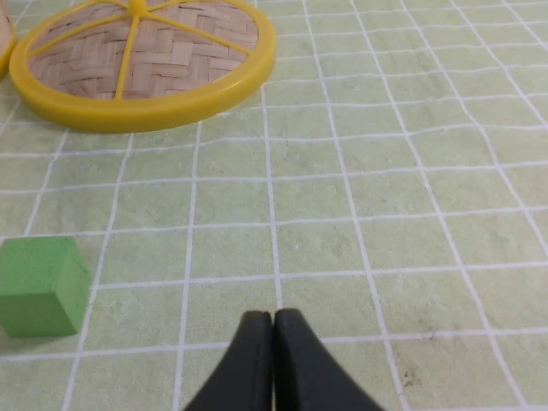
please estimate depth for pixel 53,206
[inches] About 12.7 inches.
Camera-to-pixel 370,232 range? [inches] About 11.9 inches.
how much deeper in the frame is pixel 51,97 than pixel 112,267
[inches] About 4.1 inches.
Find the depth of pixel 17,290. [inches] About 9.0 inches.
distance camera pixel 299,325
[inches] About 4.1 inches.
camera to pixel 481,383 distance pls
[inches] About 9.2 inches.
